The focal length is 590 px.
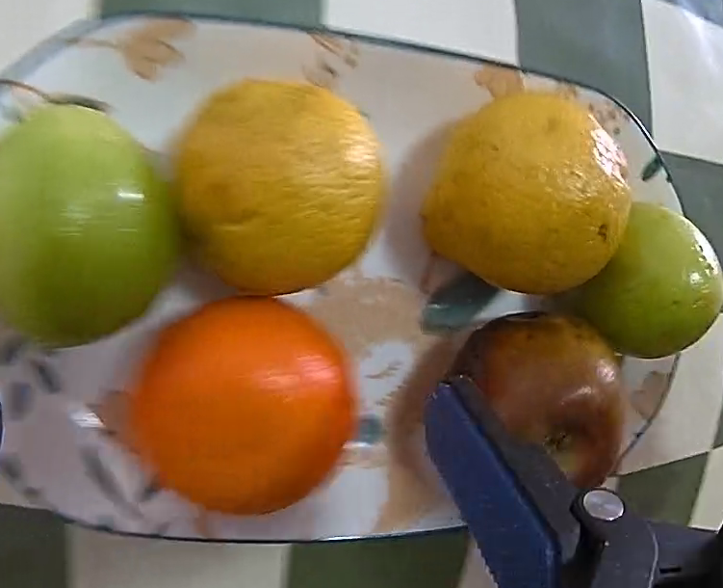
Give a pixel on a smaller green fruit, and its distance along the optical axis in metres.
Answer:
[659,285], 0.177 metres

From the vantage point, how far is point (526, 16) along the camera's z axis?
0.704ft

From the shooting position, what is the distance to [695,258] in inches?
6.96

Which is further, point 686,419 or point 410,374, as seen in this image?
point 686,419

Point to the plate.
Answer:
[53,64]

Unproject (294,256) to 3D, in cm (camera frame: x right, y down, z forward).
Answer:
(-1.7, -0.9, 14.4)

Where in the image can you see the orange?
(243,403)

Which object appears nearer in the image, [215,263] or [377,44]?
[215,263]

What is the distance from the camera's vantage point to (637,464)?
0.26 meters

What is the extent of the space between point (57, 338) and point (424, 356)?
122mm

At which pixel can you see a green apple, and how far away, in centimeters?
(72, 225), 12.0 centimeters

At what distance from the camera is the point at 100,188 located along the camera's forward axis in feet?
0.40

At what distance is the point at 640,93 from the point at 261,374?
0.21 m

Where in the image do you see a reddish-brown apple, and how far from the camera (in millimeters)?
(558,396), 162 millimeters

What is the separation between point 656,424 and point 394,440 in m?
0.15

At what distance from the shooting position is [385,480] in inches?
8.02

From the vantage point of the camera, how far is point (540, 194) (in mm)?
159

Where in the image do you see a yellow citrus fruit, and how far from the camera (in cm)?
(281, 184), 13.6 cm

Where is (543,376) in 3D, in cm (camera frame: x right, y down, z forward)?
(5.3, 2.4, 16.4)

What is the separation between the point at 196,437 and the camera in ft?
0.47

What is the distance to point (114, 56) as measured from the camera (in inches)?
5.79

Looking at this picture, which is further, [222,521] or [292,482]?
[222,521]

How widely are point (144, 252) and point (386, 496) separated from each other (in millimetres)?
125
